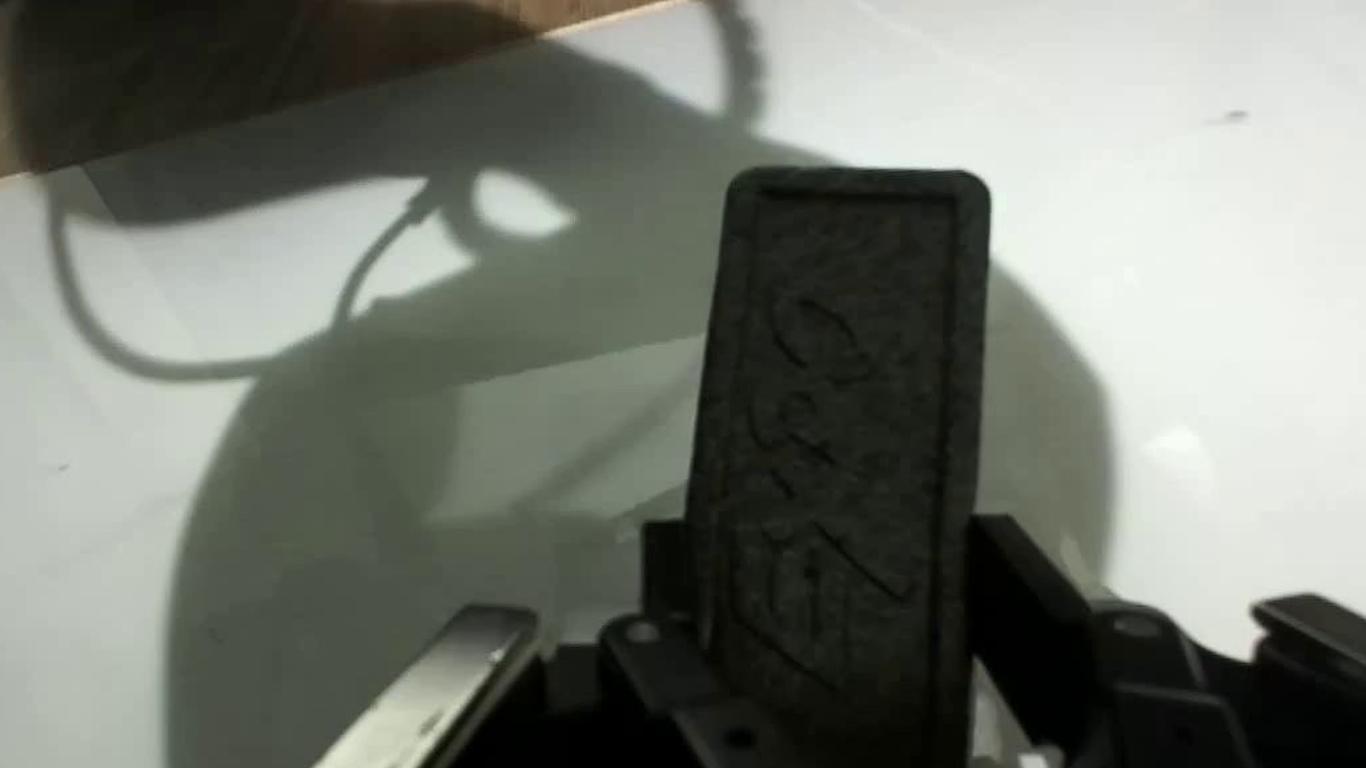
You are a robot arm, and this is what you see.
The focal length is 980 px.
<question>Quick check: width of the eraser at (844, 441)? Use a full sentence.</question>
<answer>To fit around the eraser at (844, 441), the fingers should spread 48 millimeters.</answer>
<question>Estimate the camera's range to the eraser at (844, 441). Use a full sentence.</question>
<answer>The distance between the lens and the eraser at (844, 441) is 167 millimeters.</answer>
